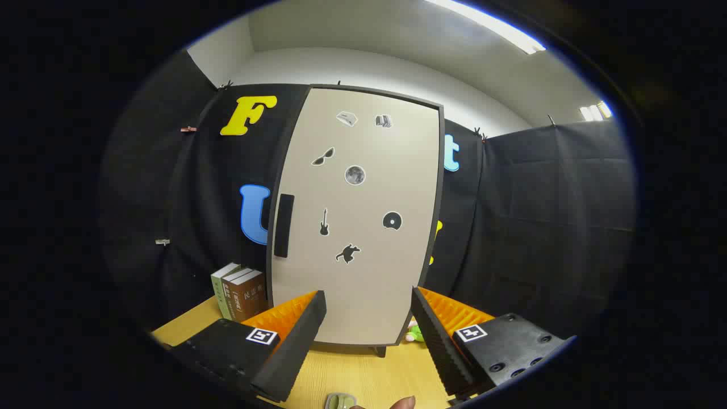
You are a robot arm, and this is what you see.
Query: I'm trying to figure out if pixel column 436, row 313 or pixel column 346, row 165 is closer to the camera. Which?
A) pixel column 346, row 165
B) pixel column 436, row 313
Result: B) pixel column 436, row 313
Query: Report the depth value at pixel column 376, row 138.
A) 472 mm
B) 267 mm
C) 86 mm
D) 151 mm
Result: B) 267 mm
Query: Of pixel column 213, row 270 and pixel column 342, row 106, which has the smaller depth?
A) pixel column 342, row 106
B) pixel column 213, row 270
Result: A) pixel column 342, row 106
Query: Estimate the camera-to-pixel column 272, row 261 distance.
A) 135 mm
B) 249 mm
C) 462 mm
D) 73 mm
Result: B) 249 mm
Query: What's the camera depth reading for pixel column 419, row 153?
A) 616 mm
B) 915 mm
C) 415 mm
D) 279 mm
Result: D) 279 mm
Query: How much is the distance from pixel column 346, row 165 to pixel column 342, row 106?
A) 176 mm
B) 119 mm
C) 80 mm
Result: B) 119 mm
